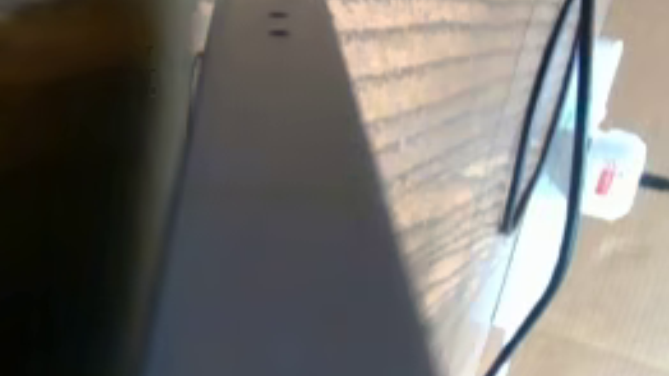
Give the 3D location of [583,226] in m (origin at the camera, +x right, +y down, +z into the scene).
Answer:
(0.264, 0.043, 0.959)

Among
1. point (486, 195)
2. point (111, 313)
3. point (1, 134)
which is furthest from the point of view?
point (486, 195)

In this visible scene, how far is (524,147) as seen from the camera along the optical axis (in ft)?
1.327

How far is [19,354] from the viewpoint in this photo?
0.209ft

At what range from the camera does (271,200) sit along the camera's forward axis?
0.170 ft

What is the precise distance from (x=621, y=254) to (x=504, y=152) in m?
0.644

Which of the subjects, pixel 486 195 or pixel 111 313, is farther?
pixel 486 195

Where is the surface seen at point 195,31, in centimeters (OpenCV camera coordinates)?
(-1.3, -1.5, 7.7)

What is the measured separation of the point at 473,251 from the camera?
0.350m

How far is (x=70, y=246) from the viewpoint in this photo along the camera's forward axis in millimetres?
67

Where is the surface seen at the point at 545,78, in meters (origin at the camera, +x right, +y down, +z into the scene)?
(0.091, -0.049, 0.395)

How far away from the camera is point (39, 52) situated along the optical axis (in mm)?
56

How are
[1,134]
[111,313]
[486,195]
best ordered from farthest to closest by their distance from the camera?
[486,195], [111,313], [1,134]

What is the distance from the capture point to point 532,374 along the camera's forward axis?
0.977 metres

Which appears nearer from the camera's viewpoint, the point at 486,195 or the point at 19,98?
the point at 19,98

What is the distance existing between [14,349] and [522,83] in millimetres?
300

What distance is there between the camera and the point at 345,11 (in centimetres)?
11.6

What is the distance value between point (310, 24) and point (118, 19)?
19 mm

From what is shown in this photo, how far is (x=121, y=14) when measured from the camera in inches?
2.54

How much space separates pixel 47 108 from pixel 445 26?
13.1 centimetres

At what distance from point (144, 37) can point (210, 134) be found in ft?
0.054

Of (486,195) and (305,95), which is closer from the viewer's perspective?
(305,95)

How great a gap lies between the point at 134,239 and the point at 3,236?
2.0cm
